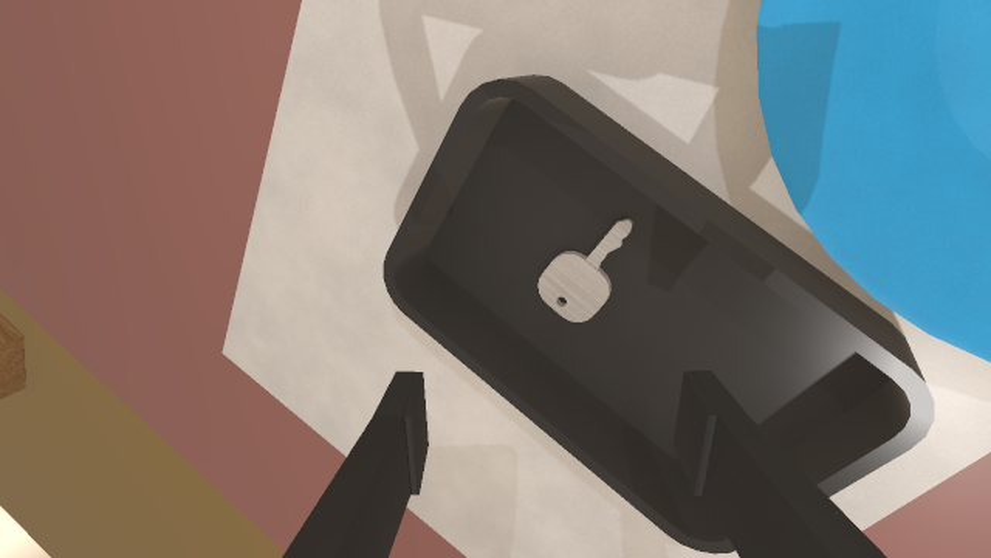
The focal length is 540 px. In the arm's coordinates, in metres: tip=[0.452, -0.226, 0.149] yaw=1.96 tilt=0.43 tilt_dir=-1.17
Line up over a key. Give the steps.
Key: pixel (581, 278)
Spot straight below the gripper: (610, 312)
Gap right in the picture ≈ -0.010 m
Gap up in the picture ≈ 0.012 m
Picture right, in the arm's axes = (cos(yaw), sin(yaw)) = (cos(1.96), sin(1.96)) = (-0.379, 0.925)
Picture up, in the arm's axes = (-sin(yaw), cos(yaw)) = (-0.925, -0.379)
Move = gap right × picture right + gap up × picture up = -0.010 × (-0.379, 0.925) + 0.012 × (-0.925, -0.379) = (-0.007, -0.014) m
Target = tip + move = (0.452, -0.226) + (-0.007, -0.014) = (0.445, -0.240) m
Length of the move = √((-0.007)² + (-0.014)²) = 0.016 m
Lined up before the move (within 0.02 m)? 0.016 < 0.02, so yes
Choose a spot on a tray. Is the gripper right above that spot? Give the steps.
Tray: pixel (652, 312)
Spot straight below the gripper: (610, 312)
Gap right in the picture ≈ 0.015 m
Gap up in the picture ≈ 0.002 m
Picture right, in the arm's axes = (cos(yaw), sin(yaw)) = (cos(1.96), sin(1.96)) = (-0.379, 0.925)
Picture up, in the arm's axes = (-sin(yaw), cos(yaw)) = (-0.925, -0.379)
Move = gap right × picture right + gap up × picture up = 0.015 × (-0.379, 0.925) + 0.002 × (-0.925, -0.379) = (-0.008, 0.013) m
Target = tip + move = (0.452, -0.226) + (-0.008, 0.013) = (0.444, -0.213) m
Length of the move = √((-0.008)² + 0.013²) = 0.015 m
Lined up (within 0.02 m)? 0.015 < 0.02, so yes
